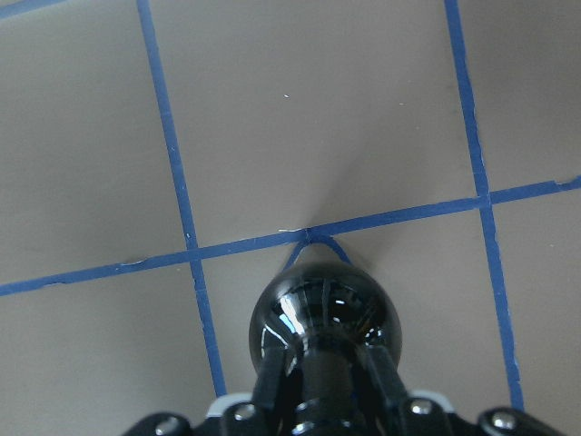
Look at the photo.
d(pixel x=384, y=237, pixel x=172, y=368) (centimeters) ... 21.7
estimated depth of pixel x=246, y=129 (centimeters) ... 34.9
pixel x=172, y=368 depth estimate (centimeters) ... 36.9
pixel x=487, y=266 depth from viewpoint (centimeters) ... 33.5
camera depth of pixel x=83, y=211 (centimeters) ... 36.8
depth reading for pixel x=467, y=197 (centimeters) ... 33.3
